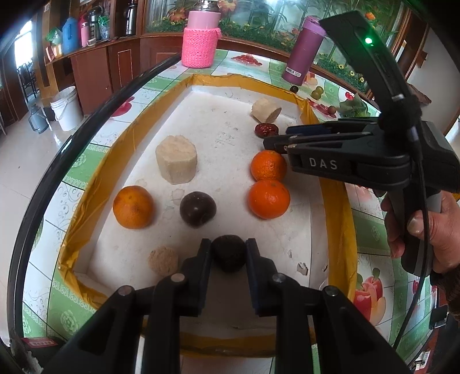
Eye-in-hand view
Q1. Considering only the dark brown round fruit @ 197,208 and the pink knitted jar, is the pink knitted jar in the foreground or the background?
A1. the background

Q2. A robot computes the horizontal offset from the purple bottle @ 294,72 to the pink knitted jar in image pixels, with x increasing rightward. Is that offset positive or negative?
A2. negative

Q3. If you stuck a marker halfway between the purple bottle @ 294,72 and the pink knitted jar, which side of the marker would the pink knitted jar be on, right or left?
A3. left

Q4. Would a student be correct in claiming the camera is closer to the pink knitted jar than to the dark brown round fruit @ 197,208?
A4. no

